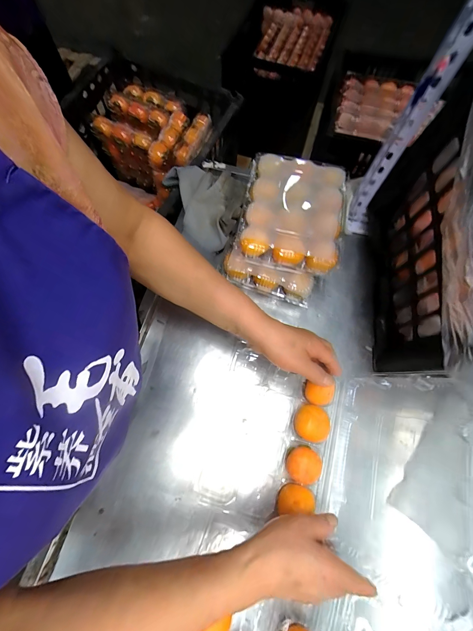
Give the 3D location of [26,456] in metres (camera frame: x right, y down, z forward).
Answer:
(-0.127, 0.085, 0.170)

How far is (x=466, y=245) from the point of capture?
0.255 meters

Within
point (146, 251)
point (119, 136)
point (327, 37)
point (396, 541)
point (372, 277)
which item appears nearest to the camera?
point (146, 251)

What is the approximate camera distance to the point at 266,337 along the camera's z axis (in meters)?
0.350

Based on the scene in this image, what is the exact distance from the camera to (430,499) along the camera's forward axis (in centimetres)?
39.7

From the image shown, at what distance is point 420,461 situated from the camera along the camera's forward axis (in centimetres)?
41.2

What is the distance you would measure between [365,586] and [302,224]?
45.9 cm

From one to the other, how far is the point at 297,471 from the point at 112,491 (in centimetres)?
24.9

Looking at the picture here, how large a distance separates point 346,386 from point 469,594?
0.290m

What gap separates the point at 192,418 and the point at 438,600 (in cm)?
39.4

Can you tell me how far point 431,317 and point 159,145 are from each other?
62.0 cm

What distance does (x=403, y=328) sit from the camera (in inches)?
16.73

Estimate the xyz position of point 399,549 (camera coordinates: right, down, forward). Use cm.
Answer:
(22.3, 31.9, 38.3)

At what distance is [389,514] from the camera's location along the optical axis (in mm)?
399

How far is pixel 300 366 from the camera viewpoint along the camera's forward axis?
0.359 meters

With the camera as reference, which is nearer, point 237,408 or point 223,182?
point 237,408

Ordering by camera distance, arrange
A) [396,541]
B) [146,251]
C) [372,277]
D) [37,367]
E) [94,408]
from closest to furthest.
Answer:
[37,367], [94,408], [146,251], [396,541], [372,277]

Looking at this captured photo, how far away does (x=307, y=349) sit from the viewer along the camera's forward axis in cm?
35.6

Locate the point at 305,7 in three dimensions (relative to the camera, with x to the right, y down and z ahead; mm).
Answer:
(287, -1280, 1169)

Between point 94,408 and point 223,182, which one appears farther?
point 223,182

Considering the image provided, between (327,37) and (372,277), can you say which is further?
(327,37)

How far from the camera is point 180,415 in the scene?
434mm

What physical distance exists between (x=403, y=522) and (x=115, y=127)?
2.996ft
